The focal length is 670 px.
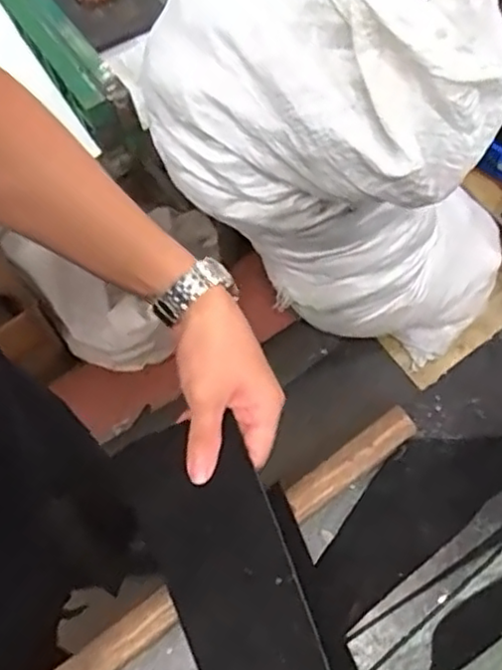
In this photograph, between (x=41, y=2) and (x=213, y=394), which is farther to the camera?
(x=41, y=2)

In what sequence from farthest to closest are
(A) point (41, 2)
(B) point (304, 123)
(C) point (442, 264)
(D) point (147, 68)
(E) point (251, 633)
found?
(C) point (442, 264) > (A) point (41, 2) > (D) point (147, 68) > (B) point (304, 123) > (E) point (251, 633)

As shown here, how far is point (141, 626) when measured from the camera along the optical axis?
500 mm

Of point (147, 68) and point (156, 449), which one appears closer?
point (156, 449)

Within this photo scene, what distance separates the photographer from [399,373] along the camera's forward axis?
59.79 inches

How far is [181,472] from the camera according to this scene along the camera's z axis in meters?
0.501

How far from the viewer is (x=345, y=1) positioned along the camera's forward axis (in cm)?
74.5

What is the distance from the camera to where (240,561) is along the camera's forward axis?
47.4 centimetres

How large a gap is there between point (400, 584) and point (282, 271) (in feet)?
2.836

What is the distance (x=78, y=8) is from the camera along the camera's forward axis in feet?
3.939

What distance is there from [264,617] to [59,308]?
42.75 inches

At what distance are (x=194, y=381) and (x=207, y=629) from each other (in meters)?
0.172

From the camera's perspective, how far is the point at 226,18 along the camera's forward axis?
800 mm

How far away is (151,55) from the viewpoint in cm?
88.5

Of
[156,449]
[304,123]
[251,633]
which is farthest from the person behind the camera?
[304,123]

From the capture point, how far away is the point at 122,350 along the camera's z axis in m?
1.455

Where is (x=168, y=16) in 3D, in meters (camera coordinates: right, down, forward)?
(-0.103, -0.402, 0.854)

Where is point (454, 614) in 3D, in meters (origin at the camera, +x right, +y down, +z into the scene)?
(0.153, 0.209, 0.496)

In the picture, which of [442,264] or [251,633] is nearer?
[251,633]

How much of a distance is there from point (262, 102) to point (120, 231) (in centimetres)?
38.8

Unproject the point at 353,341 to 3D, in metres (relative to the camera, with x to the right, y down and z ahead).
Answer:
(0.240, 0.016, 1.550)

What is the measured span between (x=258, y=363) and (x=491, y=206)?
1.468 m

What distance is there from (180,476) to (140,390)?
1.081m
